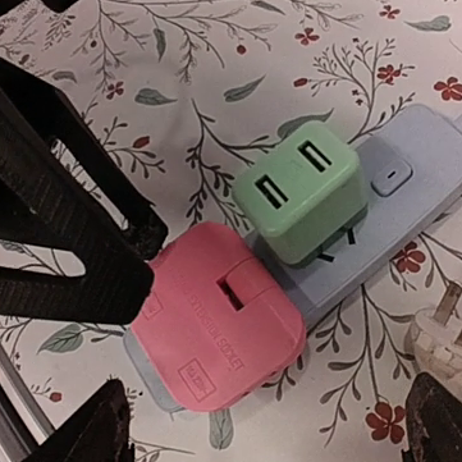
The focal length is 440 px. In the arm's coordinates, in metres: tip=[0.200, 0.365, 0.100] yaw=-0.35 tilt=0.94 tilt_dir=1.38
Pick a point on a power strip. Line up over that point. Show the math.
Power strip: pixel (415, 173)
Going straight down, the gripper lands at: (311, 395)
Offset right in the image ≈ 0.052 m
Offset up in the image ≈ 0.085 m
Image right, in the arm's axes = (cos(yaw), sin(yaw)) = (cos(-0.35), sin(-0.35)) = (0.939, -0.343)
Image up, in the arm's axes = (-sin(yaw), cos(yaw)) = (0.343, 0.939)
Move = offset right × image right + offset up × image up = 0.052 × (0.939, -0.343) + 0.085 × (0.343, 0.939) = (0.078, 0.062) m
Goal = tip + move = (0.200, 0.365) + (0.078, 0.062) = (0.278, 0.427) m
Distance to move = √(0.078² + 0.062²) = 0.100 m
Already lined up (within 0.02 m)? 0.100 ≥ 0.02, so no
